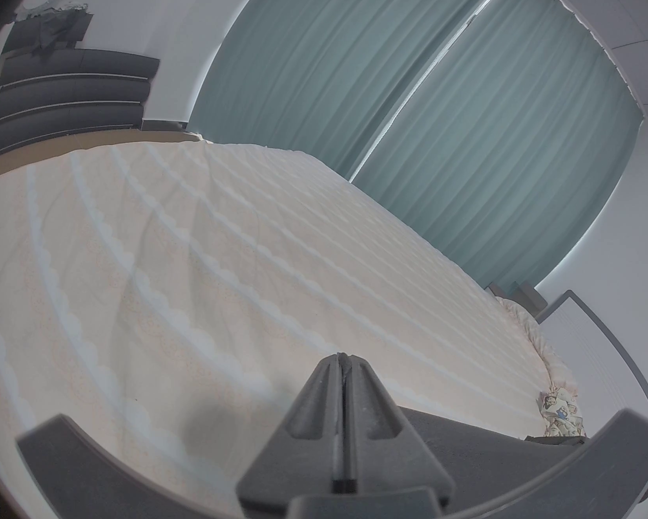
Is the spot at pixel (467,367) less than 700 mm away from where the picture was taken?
Yes

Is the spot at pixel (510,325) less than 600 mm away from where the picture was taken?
No

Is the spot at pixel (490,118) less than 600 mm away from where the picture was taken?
No

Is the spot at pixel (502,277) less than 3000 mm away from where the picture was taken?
Yes

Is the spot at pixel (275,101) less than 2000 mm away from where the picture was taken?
Yes

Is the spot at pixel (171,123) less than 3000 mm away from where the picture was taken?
Yes

